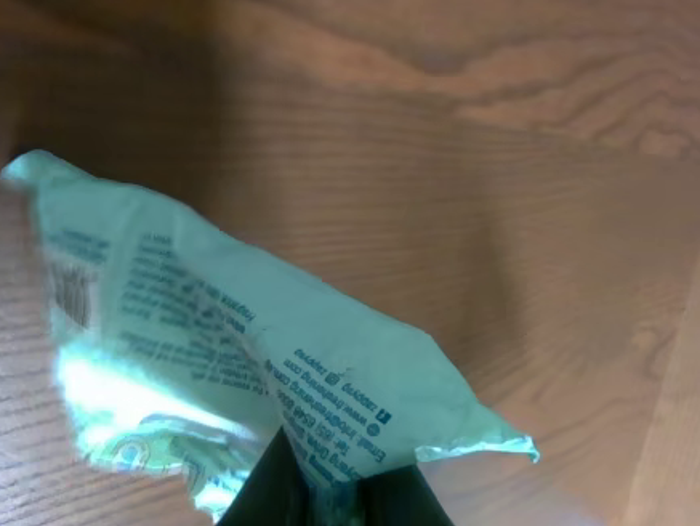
Input: If you measured straight from the spot at pixel (276, 50) to the spot at pixel (10, 440) with a ruler, what would you get? Roughly is fine. Write numbers in words.
Output: one hundred thirty-one millimetres
Input: What's the distance between the spot at pixel (569, 480) and the spot at pixel (0, 368)? Roughly is fine. Write numbers in words.
Output: four hundred eighty-five millimetres
Input: Which object, the spot at pixel (276, 50) or the spot at pixel (0, 368), has more distance to the camera?
Output: the spot at pixel (276, 50)
Input: Verify: the spot at pixel (239, 80) has smaller depth from the camera than the spot at pixel (441, 228). Return a boolean.
Output: true
Input: The spot at pixel (569, 480) — depth? Roughly is fine. Write numbers in words.
Output: four hundred seventy-eight millimetres
